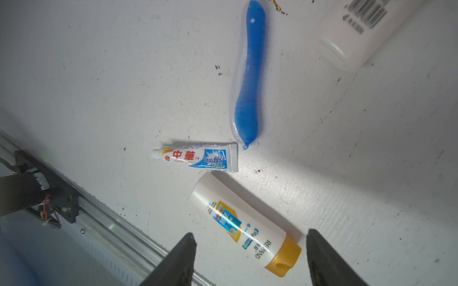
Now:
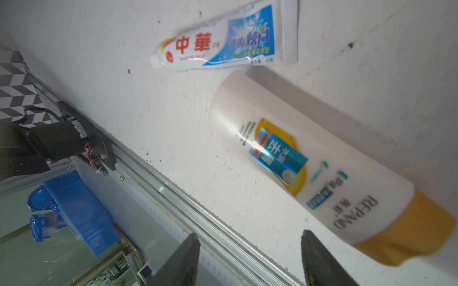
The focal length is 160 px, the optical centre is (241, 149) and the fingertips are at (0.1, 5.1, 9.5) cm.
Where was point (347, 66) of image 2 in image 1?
[259, 178]
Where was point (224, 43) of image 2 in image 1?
[202, 158]
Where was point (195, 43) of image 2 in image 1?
[185, 155]
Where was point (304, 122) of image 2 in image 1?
[240, 203]
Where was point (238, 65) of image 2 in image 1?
[209, 169]
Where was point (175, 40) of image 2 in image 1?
[173, 151]
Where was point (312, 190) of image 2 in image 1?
[244, 238]
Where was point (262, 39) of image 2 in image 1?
[221, 161]
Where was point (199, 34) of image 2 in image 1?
[188, 151]
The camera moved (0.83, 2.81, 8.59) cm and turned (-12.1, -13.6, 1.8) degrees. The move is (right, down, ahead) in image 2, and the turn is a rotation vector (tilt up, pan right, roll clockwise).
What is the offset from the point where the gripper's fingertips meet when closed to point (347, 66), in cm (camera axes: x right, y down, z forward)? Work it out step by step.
Match in image 1: (259, 178)
Lens distortion: small, but non-square pixels can throw off triangulation
Depth by eye ≈ 7.2 cm
Right of the camera ≈ 4.7 cm
Down from the camera ≈ -3.5 cm
From the fingertips = (right, down, depth) − fingertips = (4.7, -3.5, 7.2) − (0.1, 5.1, 9.5) = (4.6, -8.6, -2.3) cm
Between the fingers? no
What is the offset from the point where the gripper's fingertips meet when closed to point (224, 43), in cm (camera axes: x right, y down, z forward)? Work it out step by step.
Match in image 1: (202, 158)
Lens distortion: small, but non-square pixels can throw off triangulation
Depth by eye ≈ 8.9 cm
Right of the camera ≈ -0.9 cm
Down from the camera ≈ -5.5 cm
From the fingertips = (right, down, depth) − fingertips = (-0.9, -5.5, 8.9) − (0.1, 5.1, 9.5) = (-1.0, -10.6, -0.6) cm
Between the fingers? no
